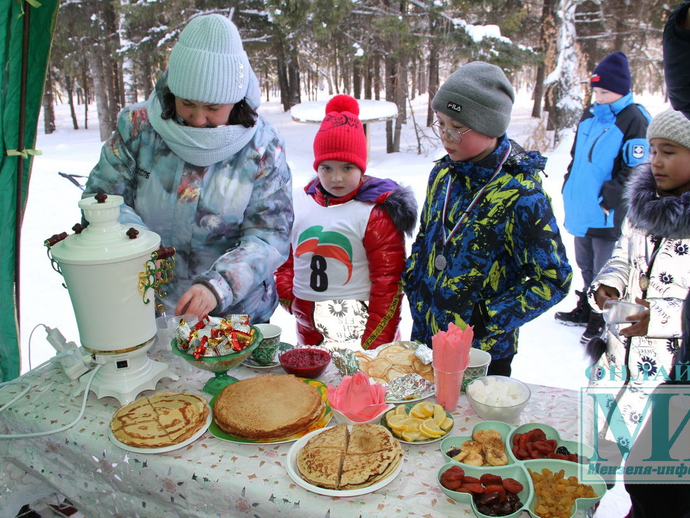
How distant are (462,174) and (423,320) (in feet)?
2.06

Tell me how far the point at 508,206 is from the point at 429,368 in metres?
0.67

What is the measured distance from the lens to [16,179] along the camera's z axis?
8.10 feet

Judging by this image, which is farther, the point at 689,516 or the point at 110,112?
the point at 110,112

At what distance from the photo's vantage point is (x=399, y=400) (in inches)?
61.0

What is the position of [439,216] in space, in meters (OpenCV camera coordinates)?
(0.39, -0.18, 2.17)

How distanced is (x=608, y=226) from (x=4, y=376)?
156 inches

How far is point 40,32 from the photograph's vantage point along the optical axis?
2.39 meters

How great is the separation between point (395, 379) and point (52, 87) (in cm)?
2446

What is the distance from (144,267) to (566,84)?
11.1 metres

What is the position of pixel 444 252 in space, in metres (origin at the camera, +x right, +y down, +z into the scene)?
(0.40, -0.02, 2.09)

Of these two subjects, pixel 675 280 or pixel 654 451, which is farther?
pixel 675 280

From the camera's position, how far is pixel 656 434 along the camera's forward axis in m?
1.64

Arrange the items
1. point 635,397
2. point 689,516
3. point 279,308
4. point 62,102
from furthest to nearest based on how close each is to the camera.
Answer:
point 62,102 → point 279,308 → point 635,397 → point 689,516

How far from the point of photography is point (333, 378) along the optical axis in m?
1.74

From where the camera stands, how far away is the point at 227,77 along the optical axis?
1.91 meters

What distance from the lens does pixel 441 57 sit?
1236 cm

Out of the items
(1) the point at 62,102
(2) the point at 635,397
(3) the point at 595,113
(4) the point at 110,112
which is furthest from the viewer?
(1) the point at 62,102

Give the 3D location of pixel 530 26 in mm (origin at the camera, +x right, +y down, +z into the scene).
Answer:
(4818, -6035, 13598)

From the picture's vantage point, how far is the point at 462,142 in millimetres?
1990

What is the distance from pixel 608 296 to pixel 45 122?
21.9m

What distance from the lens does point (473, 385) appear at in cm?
150

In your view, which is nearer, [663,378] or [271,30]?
[663,378]
